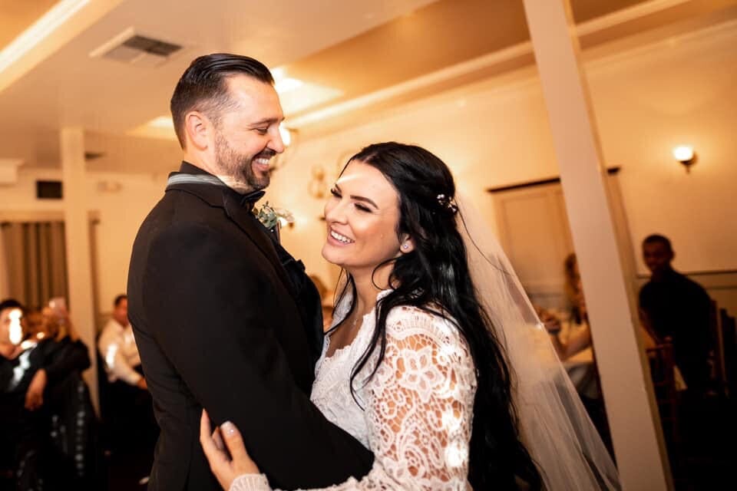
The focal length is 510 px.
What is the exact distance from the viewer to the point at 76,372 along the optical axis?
3664 millimetres

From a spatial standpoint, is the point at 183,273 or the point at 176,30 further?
the point at 176,30

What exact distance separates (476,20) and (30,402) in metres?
4.35

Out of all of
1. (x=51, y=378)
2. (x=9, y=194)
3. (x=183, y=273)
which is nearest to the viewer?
(x=183, y=273)

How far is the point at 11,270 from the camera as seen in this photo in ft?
20.9

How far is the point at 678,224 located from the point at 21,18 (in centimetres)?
575

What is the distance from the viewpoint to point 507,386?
1.48m

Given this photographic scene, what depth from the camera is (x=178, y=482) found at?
1.11 m

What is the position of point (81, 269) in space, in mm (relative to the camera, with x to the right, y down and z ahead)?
(-2651, 224, 4699)

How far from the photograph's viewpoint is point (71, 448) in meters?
3.51

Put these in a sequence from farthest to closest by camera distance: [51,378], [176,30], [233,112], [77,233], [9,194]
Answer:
[9,194] → [77,233] → [51,378] → [176,30] → [233,112]

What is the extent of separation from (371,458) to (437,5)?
353 cm

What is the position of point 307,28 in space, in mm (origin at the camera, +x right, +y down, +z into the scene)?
(-381, -1360, 3176)

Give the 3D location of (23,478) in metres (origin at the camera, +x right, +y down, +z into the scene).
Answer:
(-2.23, 1.50, 3.28)

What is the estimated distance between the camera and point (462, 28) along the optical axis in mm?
4320

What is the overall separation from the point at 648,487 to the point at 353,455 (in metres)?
1.52

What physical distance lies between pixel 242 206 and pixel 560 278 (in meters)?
5.00

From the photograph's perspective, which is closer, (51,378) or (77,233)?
(51,378)

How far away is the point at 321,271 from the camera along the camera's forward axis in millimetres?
7102

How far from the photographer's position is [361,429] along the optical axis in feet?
4.31

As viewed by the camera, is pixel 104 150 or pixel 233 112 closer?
pixel 233 112

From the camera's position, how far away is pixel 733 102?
4.73 metres

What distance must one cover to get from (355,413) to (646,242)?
4.36 m
